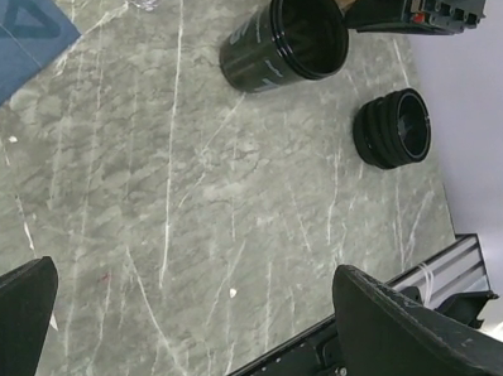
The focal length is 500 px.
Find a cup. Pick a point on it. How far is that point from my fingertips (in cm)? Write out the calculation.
Where the fingertips would meet: pixel (192, 272), depth ≈ 14.9 cm
Cup: pixel (305, 22), depth ≈ 48.2 cm
Forward = object depth - fingertip depth = 48.2 - 14.9 = 33.3 cm
Right of the fingertips ≈ 9.7 cm
Down from the fingertips ≈ -20.6 cm
Total distance = sqrt(forward^2 + right^2 + down^2) = sqrt(33.3^2 + 9.7^2 + (-20.6)^2) = 40.3 cm
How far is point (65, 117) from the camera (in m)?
0.41
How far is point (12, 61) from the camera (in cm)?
38.0
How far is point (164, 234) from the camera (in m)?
0.45
